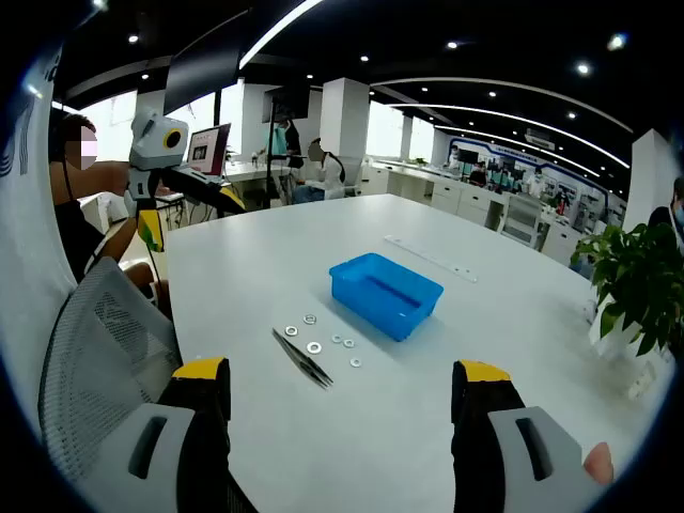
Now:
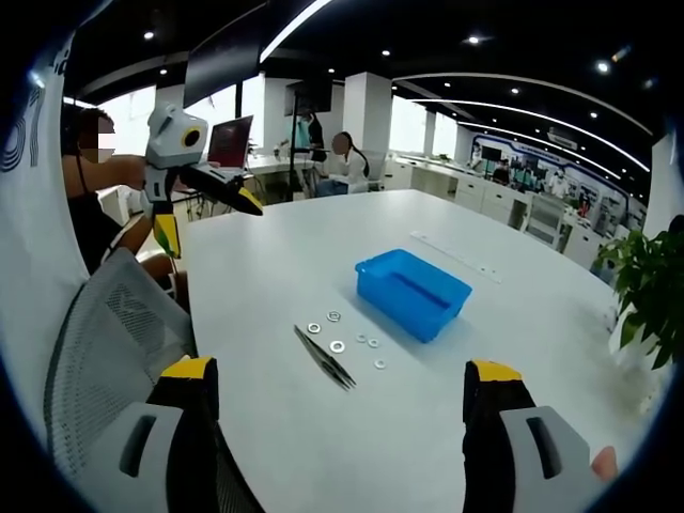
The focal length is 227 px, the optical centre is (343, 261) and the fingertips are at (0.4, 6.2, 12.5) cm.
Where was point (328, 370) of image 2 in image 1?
[306, 370]
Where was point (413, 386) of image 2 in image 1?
[388, 383]
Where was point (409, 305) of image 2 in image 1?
[383, 305]
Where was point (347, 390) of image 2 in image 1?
[325, 388]
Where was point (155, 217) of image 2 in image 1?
[139, 214]
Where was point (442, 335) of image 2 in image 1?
[416, 333]
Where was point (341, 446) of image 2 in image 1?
[321, 443]
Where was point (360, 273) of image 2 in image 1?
[334, 276]
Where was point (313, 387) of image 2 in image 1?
[292, 387]
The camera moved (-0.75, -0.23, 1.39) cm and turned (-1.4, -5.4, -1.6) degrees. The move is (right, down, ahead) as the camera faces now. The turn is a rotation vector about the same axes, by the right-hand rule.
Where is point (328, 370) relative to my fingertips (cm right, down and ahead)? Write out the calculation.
Same point in image 1: (306, 370)
Lens distortion: small
Corrected for the turn = (306, 370) rotated by (1.4, 5.4, 1.6) degrees = (325, 361)
Disparity in y = 361 − 370 = -9 px, too small to triangulate
Depth by eye ≈ 25.3 cm
Right of the camera ≈ -1.7 cm
Down from the camera ≈ 13.2 cm
From the fingertips = (right, down, depth) − fingertips = (-1.7, 13.2, 25.3) − (0.4, 6.2, 12.5) = (-2.1, 7.0, 12.8) cm
Between the fingers? no
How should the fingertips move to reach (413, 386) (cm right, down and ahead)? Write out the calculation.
Same point in image 1: (388, 383)
Lens distortion: too large to triangulate
Depth by eye ≈ 23.5 cm
Right of the camera ≈ 8.4 cm
Down from the camera ≈ 15.0 cm
From the fingertips = (right, down, depth) − fingertips = (8.4, 15.0, 23.5) − (0.4, 6.2, 12.5) = (8.0, 8.8, 11.0) cm
Between the fingers? no
